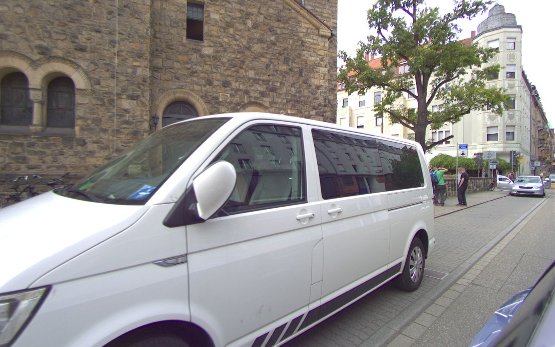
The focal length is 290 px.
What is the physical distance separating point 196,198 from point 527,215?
11.9 m

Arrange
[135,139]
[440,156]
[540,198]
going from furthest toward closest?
[440,156], [540,198], [135,139]

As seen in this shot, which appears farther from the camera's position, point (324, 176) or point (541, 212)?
point (541, 212)

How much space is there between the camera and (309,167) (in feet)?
7.52

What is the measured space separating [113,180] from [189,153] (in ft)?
1.64

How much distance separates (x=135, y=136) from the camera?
2778mm

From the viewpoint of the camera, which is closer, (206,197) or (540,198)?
(206,197)

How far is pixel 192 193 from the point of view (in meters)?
3.33

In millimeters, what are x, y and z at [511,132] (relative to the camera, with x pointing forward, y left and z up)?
(34716, -28732, 4371)

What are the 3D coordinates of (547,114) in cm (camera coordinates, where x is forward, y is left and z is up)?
(6983, -6669, 1301)

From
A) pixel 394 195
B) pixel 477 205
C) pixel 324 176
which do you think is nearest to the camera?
pixel 324 176

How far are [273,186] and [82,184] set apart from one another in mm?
1431

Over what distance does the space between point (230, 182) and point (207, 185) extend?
354 millimetres

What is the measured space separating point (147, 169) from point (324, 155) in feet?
4.44

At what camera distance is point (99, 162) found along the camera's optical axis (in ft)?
8.77

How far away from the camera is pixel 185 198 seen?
3.22 m

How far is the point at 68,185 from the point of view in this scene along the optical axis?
185 cm

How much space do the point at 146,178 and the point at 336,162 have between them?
4.71ft

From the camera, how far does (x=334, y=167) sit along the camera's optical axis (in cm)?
252

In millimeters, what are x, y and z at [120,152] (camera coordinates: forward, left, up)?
(2779, 1480, 165)

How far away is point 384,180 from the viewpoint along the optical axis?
3.08m

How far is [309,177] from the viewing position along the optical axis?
7.33 ft

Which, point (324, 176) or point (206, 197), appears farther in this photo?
point (206, 197)
